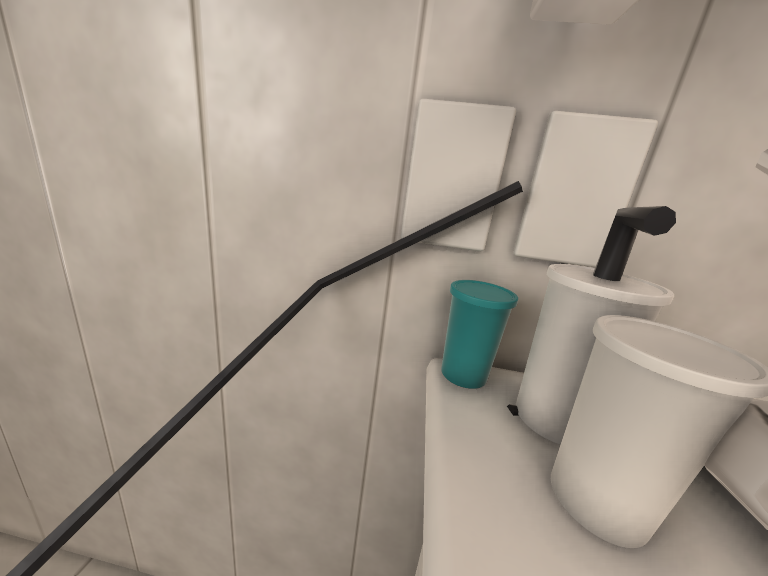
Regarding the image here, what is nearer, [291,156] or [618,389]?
[618,389]

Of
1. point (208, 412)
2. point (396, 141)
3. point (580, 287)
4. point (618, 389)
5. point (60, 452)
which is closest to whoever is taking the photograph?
point (618, 389)

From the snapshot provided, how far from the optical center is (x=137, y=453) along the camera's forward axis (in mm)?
279

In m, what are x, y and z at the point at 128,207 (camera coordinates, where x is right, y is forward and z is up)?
(-0.422, 0.487, 0.133)

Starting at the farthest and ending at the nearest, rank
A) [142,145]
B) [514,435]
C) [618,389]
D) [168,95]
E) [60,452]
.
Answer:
[60,452] → [142,145] → [168,95] → [514,435] → [618,389]

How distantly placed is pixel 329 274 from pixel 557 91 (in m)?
0.37

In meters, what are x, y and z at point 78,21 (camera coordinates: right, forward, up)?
(-0.424, 0.410, 0.370)

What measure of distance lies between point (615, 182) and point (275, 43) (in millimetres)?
466

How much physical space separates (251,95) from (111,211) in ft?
1.04

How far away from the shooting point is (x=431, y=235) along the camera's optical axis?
15.55 inches

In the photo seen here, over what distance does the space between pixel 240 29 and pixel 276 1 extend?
2.31 inches

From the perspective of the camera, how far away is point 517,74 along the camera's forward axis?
0.35m

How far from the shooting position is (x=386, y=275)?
1.499 feet

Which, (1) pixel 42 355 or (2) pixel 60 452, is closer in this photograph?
(1) pixel 42 355

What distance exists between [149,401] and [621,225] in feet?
2.77

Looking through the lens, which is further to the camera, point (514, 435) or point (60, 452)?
point (60, 452)

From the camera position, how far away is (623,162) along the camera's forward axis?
14.03 inches

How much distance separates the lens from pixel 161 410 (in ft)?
2.04

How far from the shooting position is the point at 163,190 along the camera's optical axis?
0.47 metres

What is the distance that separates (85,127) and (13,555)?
122.2 centimetres

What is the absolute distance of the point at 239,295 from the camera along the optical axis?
50.7 cm

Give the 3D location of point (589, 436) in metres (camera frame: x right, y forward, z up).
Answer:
(0.159, 0.228, -0.115)

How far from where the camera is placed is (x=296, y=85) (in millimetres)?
394
